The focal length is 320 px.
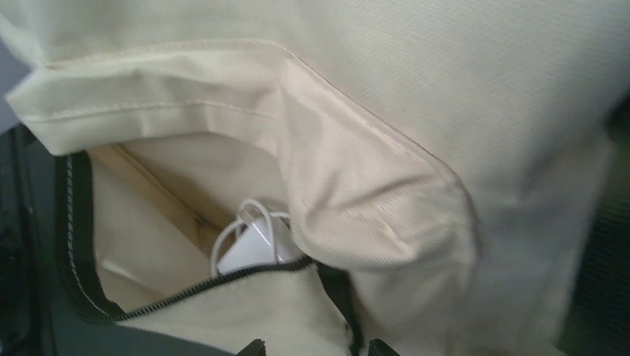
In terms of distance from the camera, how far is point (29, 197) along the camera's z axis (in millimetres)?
418

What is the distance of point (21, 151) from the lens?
487 mm

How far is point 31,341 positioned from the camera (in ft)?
0.972

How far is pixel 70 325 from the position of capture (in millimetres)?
298

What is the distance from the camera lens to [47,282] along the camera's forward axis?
13.13 inches

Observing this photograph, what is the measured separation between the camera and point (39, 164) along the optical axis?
1.504 ft

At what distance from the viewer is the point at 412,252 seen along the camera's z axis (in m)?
0.096

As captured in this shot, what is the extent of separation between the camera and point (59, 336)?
0.967 ft
